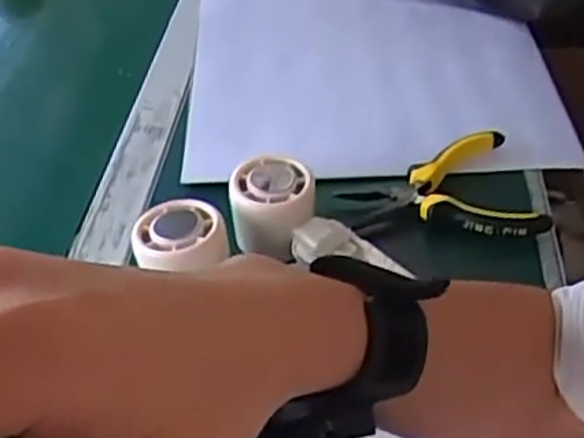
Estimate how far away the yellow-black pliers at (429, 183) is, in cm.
57.1
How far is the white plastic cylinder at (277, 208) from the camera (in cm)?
52.8
